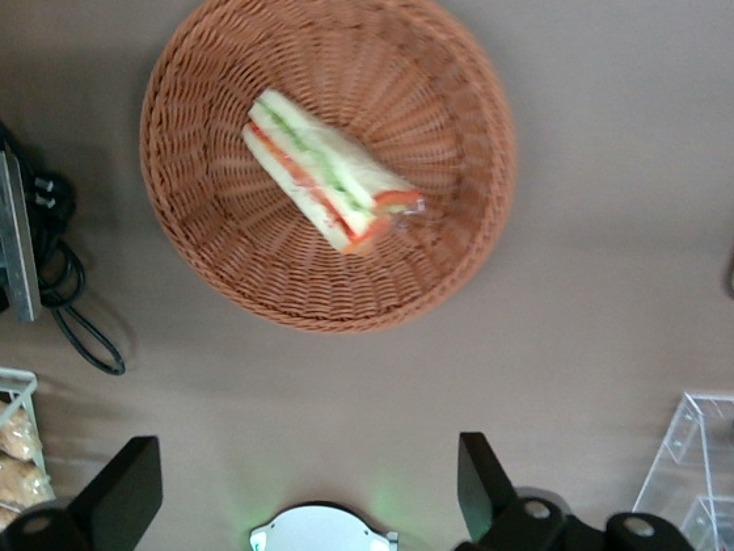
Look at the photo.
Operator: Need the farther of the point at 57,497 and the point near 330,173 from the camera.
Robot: The point at 57,497.
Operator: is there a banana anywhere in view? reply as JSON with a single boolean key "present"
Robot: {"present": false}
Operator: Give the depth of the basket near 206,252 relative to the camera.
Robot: ~451 millimeters.
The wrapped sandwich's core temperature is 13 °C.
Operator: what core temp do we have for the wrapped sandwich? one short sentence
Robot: The wrapped sandwich's core temperature is 13 °C.
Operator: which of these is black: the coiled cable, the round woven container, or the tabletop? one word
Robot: Cable
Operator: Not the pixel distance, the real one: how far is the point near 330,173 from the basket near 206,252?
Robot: ~160 millimeters.
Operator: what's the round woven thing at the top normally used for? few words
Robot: holding or serving food
